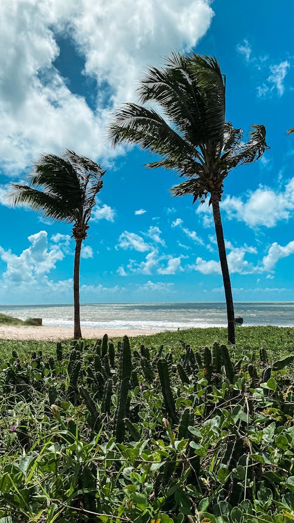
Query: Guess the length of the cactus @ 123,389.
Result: 2.3 ft
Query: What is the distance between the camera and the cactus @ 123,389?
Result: 8.5 ft
